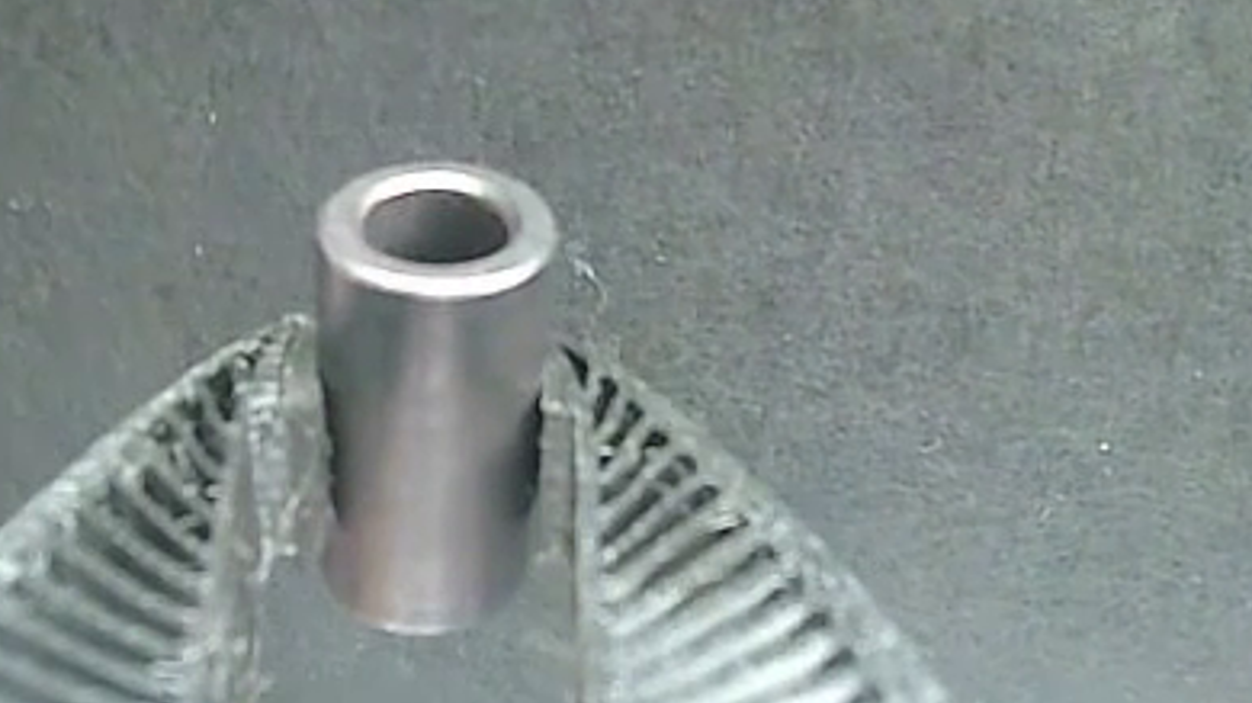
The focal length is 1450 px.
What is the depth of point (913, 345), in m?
0.239
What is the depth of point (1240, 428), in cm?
24.2
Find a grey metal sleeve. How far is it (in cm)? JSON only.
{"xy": [434, 312], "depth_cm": 11.5}
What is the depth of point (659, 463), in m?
0.112
